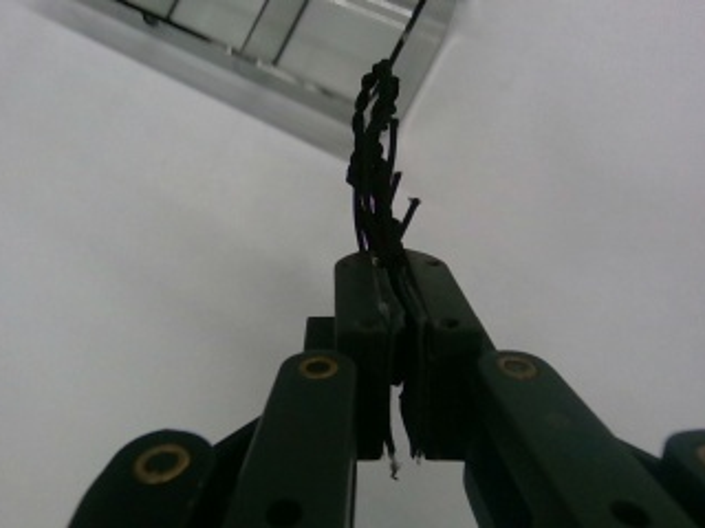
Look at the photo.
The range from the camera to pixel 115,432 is 8 inches.
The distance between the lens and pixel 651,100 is 7 inches.
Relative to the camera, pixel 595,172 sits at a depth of 7 inches.
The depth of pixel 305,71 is 8 inches.
